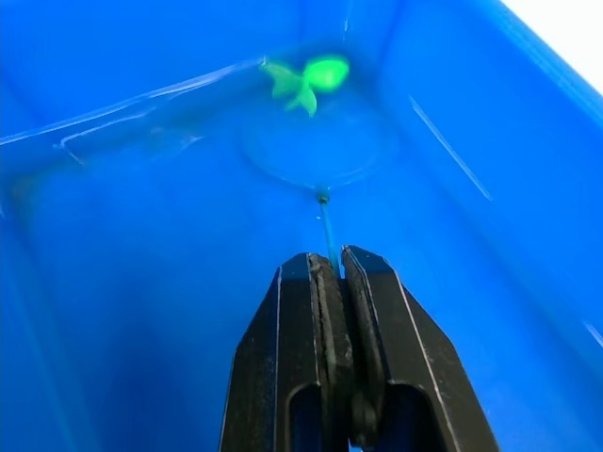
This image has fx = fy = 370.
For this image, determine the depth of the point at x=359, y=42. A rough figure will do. Approximately 17 cm.
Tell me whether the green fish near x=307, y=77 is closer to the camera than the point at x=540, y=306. No.
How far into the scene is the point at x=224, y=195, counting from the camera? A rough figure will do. Approximately 15 cm.
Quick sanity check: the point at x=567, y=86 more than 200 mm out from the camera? No.
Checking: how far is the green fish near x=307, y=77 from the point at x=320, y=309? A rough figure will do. Approximately 13 cm.
